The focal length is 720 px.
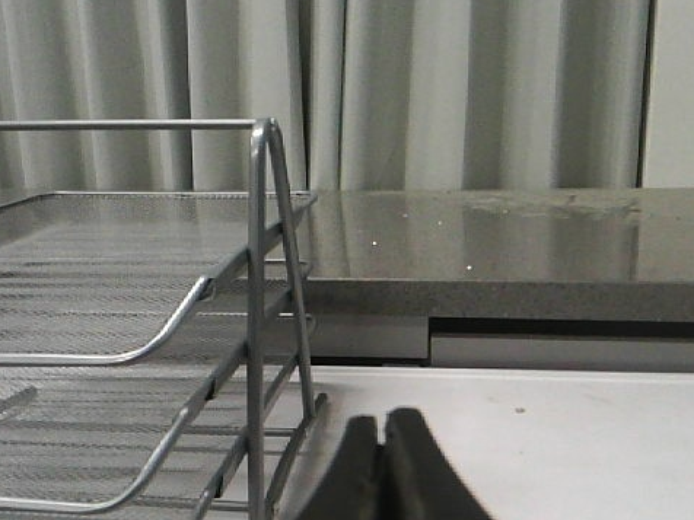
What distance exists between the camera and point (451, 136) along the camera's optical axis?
1.280 metres

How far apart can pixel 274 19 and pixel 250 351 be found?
0.964 m

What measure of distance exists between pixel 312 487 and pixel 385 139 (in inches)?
35.98

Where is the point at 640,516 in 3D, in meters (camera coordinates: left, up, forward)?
(-0.192, -0.168, 0.463)

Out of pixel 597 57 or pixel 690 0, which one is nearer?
pixel 690 0

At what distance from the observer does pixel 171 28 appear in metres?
1.316

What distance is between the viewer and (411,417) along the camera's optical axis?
0.355 feet

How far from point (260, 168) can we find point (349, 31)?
0.894m

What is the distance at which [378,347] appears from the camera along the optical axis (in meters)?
0.711

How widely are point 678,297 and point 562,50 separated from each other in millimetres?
662

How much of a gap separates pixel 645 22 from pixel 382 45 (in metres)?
0.436

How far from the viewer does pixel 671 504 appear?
47.4 cm

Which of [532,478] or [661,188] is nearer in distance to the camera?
[532,478]

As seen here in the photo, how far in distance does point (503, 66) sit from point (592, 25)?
0.159 metres

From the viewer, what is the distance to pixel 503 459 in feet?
1.764

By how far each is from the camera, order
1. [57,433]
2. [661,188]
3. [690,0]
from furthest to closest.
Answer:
[661,188] > [690,0] > [57,433]

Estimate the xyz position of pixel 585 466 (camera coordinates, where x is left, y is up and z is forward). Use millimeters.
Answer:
(-176, -153, 525)

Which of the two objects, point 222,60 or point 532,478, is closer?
point 532,478

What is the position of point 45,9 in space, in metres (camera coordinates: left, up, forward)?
(0.554, 0.462, 1.368)

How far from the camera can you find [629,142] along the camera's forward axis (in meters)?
1.218

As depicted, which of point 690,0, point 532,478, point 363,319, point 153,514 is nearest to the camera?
point 153,514

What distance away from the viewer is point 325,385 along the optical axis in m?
0.671

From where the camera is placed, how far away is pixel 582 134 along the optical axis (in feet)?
4.117
